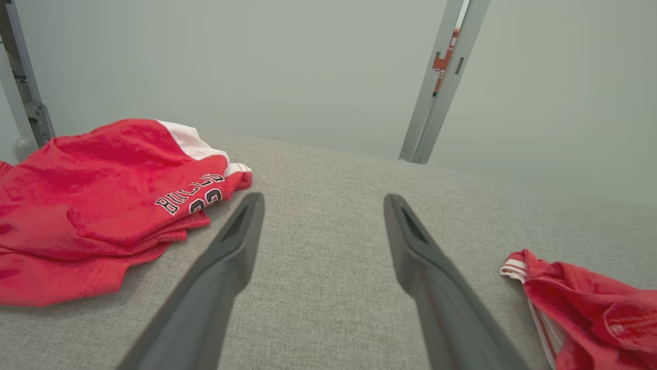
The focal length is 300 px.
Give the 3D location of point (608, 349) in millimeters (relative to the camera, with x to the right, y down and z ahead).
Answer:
(168, 99, 176)

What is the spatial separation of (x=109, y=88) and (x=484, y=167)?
981 mm

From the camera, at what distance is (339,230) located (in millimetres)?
284

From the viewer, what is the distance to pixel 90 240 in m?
0.185

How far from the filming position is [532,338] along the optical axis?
0.220m

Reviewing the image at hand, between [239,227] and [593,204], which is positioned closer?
[239,227]

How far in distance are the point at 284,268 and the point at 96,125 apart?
0.838 m

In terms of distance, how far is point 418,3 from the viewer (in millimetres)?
603

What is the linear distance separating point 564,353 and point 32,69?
112.6 cm

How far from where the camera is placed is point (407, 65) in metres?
0.665

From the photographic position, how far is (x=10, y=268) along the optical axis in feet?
0.570

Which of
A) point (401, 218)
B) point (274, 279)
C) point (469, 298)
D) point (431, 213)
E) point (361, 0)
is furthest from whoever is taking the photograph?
point (361, 0)

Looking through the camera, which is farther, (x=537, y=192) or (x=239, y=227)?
(x=537, y=192)

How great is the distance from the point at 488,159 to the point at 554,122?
0.161 meters

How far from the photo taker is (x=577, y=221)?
1.245ft

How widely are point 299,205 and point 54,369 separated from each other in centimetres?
21.8

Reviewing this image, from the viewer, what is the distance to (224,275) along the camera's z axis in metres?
0.073

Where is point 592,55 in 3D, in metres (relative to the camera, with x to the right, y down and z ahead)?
(0.558, -0.274, 0.633)

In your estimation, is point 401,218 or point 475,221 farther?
point 475,221

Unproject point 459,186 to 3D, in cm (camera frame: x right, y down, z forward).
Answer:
(17.7, 0.2, 41.0)

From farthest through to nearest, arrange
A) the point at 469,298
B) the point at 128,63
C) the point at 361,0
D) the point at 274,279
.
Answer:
the point at 128,63 > the point at 361,0 > the point at 274,279 > the point at 469,298

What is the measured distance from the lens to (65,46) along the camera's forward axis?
66.6cm

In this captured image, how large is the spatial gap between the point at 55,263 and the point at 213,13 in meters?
0.617
